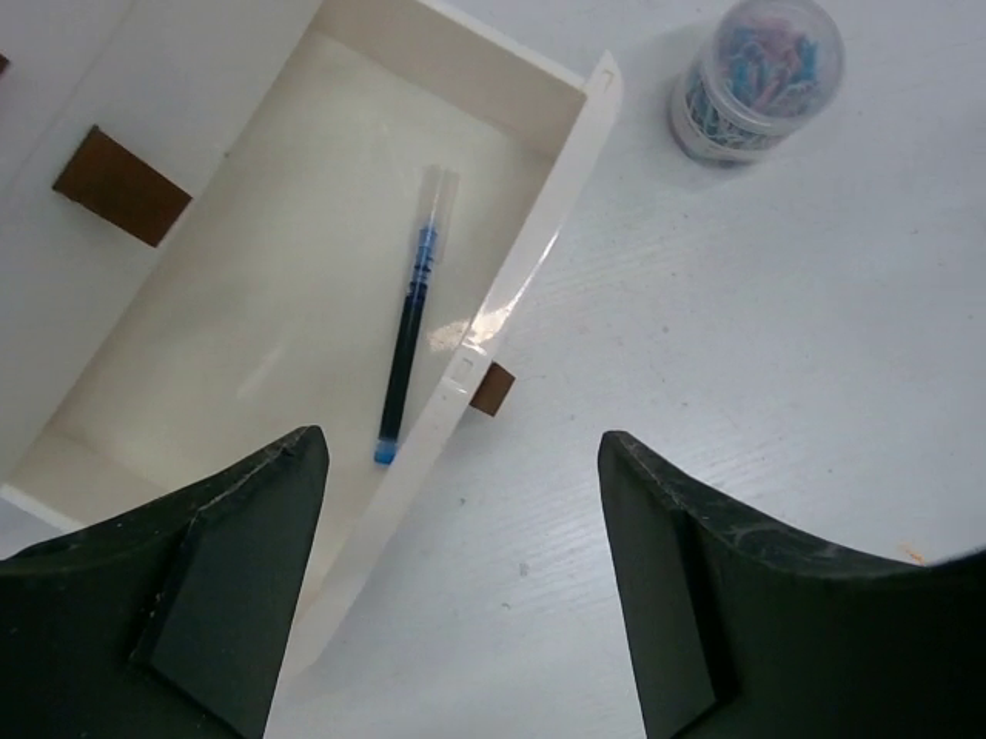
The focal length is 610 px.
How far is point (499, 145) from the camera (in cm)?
30.2
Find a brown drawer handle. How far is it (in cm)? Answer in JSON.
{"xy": [103, 177], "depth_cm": 16.5}
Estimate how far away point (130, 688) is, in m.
0.07
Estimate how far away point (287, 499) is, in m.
0.12
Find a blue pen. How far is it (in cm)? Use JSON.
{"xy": [439, 185], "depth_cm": 30.0}
